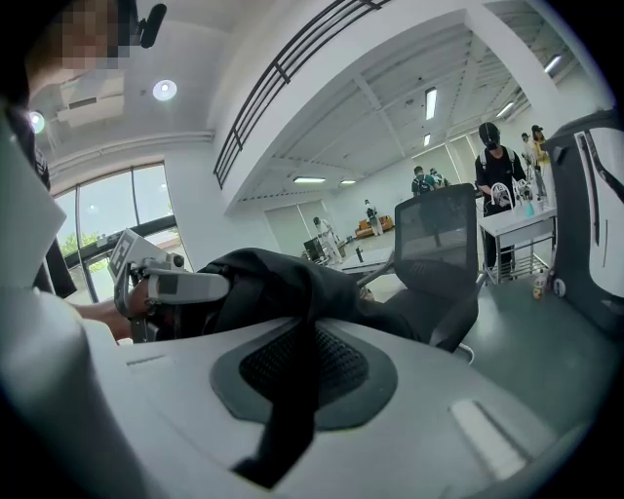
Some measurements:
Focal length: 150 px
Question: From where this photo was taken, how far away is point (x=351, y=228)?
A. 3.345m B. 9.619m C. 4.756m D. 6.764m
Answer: D. 6.764m

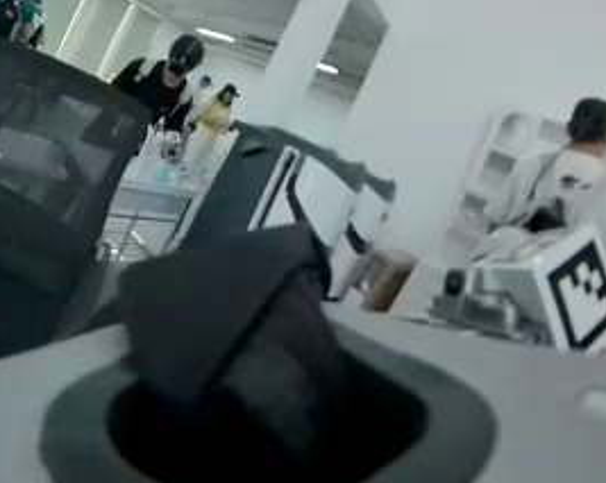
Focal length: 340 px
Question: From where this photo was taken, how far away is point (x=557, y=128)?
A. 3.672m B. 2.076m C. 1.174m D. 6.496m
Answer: B. 2.076m

